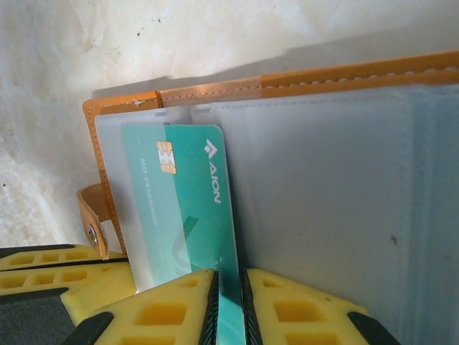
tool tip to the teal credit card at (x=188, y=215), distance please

The distance from the fingertips to the teal credit card at (x=188, y=215) is 0.026m.

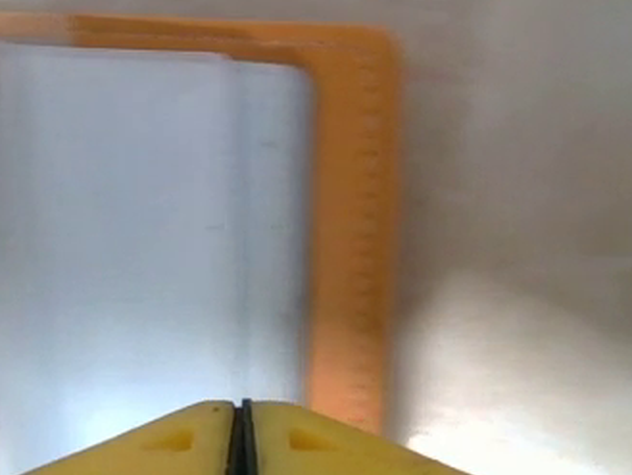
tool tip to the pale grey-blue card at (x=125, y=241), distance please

The distance from the fingertips to the pale grey-blue card at (x=125, y=241) is 0.043m.

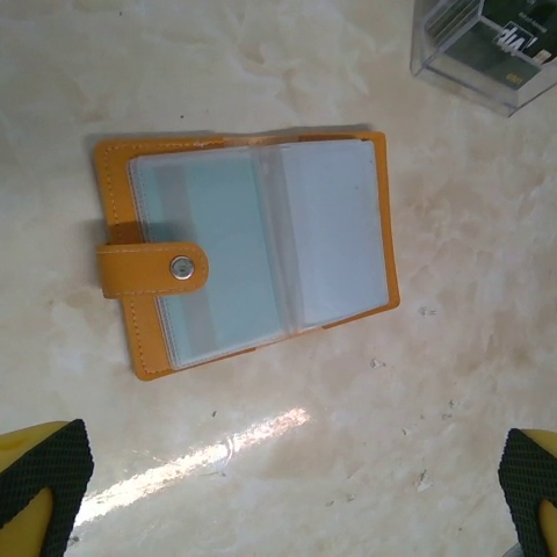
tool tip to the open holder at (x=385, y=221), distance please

The distance from the fingertips to the open holder at (x=385, y=221) is 0.193m.

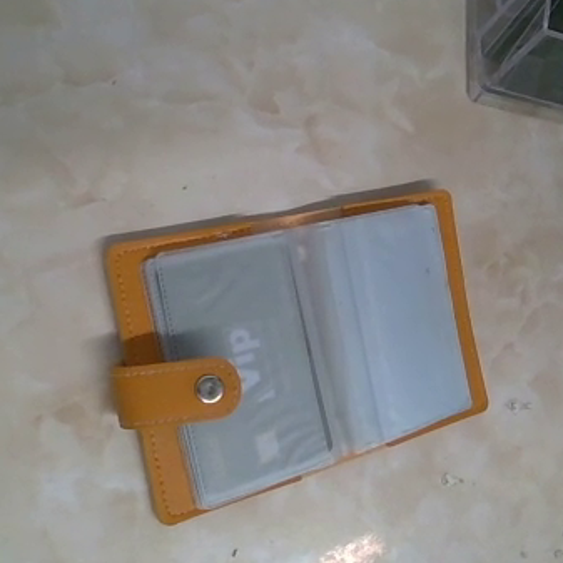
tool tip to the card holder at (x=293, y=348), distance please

The distance from the fingertips to the card holder at (x=293, y=348) is 0.163m.

